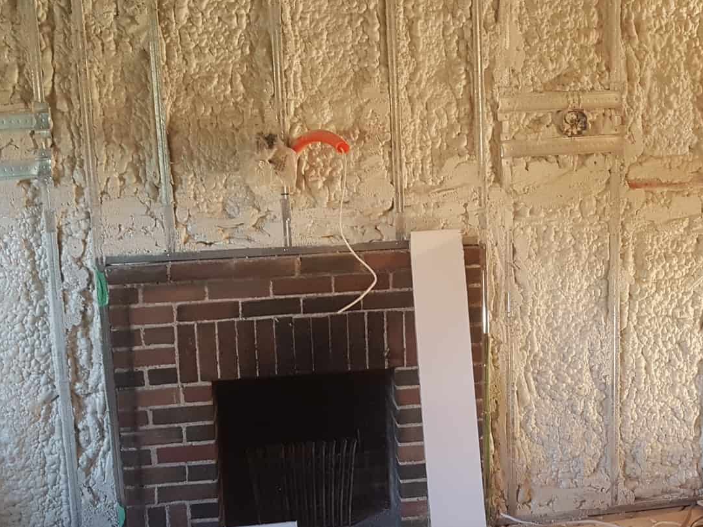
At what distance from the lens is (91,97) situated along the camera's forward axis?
82.8 inches

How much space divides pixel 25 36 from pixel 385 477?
188 centimetres

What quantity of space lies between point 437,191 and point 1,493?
1.68 meters

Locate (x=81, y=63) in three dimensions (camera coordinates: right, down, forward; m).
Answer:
(-0.80, -0.60, 2.09)

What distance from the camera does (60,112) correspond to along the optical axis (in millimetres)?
2117

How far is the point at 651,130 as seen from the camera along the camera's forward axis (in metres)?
2.17

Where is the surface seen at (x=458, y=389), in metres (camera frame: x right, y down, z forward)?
(0.34, 0.39, 2.13)

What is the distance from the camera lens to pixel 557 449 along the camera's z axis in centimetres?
231

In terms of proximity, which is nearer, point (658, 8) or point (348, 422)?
point (658, 8)

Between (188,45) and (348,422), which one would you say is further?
(348,422)

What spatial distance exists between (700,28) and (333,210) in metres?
1.36

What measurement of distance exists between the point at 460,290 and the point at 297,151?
2.18ft

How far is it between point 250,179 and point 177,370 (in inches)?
25.1

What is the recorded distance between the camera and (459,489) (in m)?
2.11

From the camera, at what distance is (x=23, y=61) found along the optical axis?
6.88ft

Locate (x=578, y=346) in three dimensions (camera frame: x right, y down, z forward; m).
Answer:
(0.77, 0.28, 2.26)

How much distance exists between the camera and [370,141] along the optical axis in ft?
7.05

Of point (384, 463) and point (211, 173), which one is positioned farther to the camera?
point (384, 463)

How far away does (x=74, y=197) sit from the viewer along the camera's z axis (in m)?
2.15

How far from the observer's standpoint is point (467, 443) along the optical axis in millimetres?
2118

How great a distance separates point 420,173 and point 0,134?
127 centimetres
